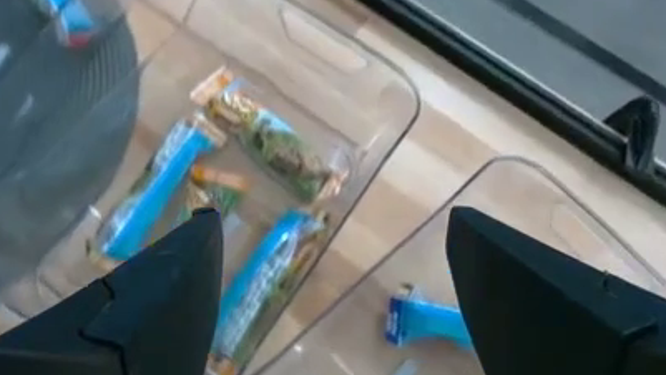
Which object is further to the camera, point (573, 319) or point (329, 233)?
point (329, 233)

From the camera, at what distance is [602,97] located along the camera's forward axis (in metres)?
1.765

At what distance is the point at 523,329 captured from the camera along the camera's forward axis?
0.082m

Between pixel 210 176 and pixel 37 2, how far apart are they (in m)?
0.218

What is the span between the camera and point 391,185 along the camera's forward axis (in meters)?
0.442

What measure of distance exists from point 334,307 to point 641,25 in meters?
1.985

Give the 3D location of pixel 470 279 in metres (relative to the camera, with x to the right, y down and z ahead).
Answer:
(0.024, 0.016, 0.099)

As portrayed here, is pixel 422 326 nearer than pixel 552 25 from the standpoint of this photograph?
Yes

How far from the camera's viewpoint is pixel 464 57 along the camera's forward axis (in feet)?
1.626

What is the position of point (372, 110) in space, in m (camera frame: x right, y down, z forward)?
(0.034, -0.067, 0.468)

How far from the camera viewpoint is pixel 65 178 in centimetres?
39.1

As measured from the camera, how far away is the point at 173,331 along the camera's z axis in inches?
2.97

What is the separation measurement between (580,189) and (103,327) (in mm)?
474

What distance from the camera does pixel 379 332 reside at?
1.288 ft

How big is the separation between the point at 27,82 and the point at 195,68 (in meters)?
0.133

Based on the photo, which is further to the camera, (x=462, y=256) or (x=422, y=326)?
(x=422, y=326)

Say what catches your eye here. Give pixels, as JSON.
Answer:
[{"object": "clear bins", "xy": [318, 83]}]

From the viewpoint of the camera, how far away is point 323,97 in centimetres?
46.4
